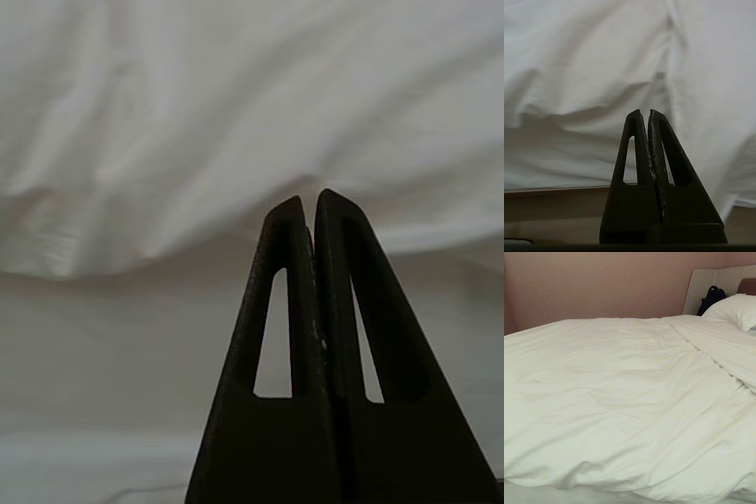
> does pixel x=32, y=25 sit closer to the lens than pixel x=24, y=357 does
yes
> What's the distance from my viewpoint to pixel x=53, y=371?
432 mm
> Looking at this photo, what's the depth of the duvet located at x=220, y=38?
297 mm
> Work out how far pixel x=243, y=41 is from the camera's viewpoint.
291 mm
